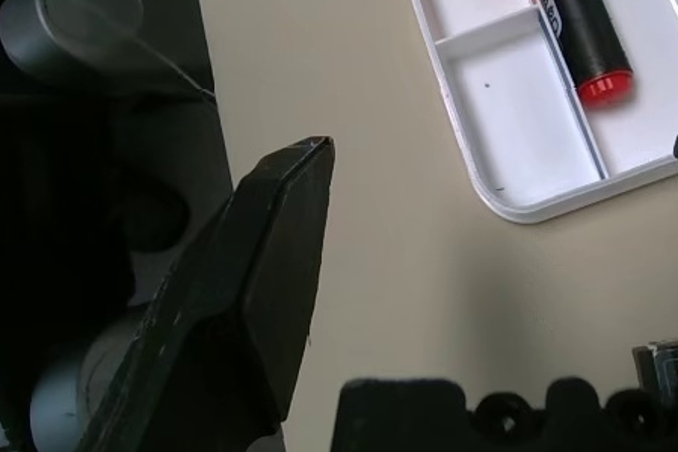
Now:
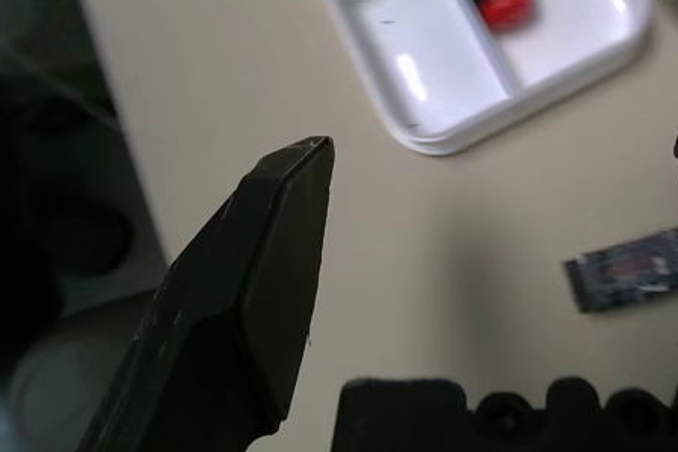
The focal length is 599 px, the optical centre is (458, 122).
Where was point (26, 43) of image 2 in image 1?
[134, 42]
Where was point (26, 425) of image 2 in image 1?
[89, 404]
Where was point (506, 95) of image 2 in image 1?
[597, 174]
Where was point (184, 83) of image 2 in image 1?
[287, 117]
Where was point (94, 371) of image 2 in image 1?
hidden
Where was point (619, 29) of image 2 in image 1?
out of view
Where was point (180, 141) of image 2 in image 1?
hidden
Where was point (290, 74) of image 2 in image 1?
[387, 123]
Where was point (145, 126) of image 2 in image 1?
[246, 152]
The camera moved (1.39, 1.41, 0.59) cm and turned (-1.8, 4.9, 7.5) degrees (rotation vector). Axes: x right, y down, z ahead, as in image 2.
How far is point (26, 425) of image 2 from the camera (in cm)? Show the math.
Match in image 1: (89, 404)
Lens distortion: small
With the camera's turn undone = (89, 404) rotated by (1.8, -4.9, -7.5) degrees = (63, 447)
Shift in x = 63 − 26 = 37 px
Pixels from centre = 63 − 458 = -395 px
Depth = (focal length × move right − pixels from centre × move ahead) ÷ shift = (599 × 1.39 − (-395) × 0.59) ÷ 37 = (832.61 − (-233.05)) ÷ 37 = 1065.66 ÷ 37 = 28.8 cm
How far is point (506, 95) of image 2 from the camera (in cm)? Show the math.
Match in image 1: (597, 174)
Lens distortion: small
With the camera's turn undone = (597, 174) rotated by (1.8, -4.9, -7.5) degrees = (548, 140)
Shift in y = 140 − 95 = 45 px
Pixels from centre = 140 − 122 = 18 px
Depth = (focal length × move down − pixels from centre × move ahead) ÷ shift = (599 × 1.41 − 18 × 0.59) ÷ 45 = (844.59 − 10.62) ÷ 45 = 833.97 ÷ 45 = 18.5 cm
